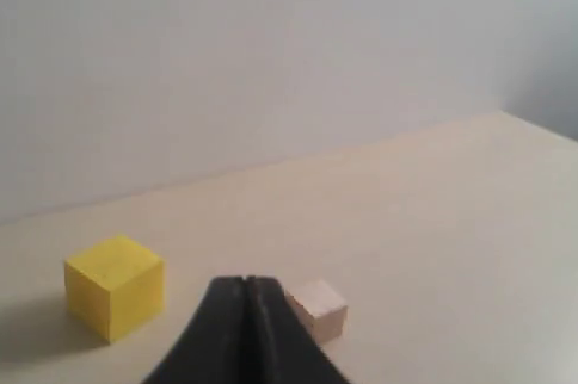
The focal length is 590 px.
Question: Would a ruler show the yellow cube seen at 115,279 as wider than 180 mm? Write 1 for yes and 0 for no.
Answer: 0

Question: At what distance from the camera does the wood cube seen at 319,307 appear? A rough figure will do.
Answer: 50 cm

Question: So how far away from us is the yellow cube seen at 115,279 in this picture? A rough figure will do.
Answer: 48 cm

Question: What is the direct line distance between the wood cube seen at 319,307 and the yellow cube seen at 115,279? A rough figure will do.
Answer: 17 cm

